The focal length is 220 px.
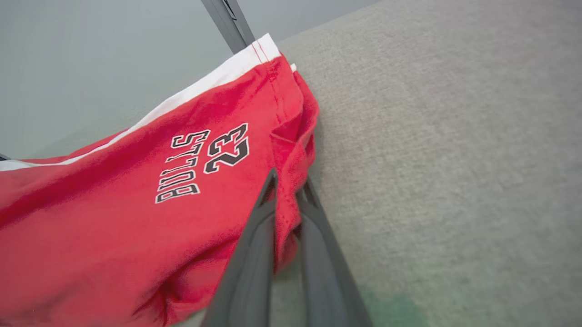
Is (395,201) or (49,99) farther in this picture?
(49,99)

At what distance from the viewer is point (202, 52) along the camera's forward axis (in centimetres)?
50.2

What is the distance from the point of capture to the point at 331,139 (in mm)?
123

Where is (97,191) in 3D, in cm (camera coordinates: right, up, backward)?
(-12.9, -2.1, -14.4)

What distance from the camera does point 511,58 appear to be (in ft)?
0.384

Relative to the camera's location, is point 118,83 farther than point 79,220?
Yes

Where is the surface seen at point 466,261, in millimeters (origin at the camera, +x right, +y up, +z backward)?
(62, -36, -75)

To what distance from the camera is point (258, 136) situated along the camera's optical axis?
0.428ft

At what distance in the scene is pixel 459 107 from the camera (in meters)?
0.109

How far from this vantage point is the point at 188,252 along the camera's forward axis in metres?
0.098

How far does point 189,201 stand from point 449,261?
0.118 metres

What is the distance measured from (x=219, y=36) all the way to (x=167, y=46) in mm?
120

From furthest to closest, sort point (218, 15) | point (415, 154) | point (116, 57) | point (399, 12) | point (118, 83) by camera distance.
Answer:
point (118, 83), point (116, 57), point (218, 15), point (399, 12), point (415, 154)

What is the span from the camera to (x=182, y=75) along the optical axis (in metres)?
0.543

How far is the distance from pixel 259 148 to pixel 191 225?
0.172ft

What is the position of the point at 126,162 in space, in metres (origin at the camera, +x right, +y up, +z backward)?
(-0.112, -0.001, -0.149)

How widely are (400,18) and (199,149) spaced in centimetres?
18.8

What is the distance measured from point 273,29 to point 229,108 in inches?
15.90

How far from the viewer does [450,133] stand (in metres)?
0.103

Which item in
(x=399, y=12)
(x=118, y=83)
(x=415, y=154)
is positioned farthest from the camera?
(x=118, y=83)

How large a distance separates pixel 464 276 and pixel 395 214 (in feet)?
0.098

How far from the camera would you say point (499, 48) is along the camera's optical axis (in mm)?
124

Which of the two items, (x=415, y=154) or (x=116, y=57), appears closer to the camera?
(x=415, y=154)
